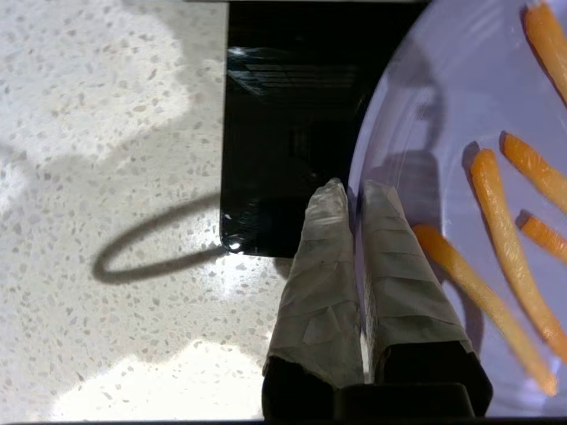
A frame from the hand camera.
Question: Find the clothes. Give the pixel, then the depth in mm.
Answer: Not in the image.

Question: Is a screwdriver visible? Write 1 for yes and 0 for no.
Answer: 0

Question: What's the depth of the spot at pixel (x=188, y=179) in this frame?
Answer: 172 mm.

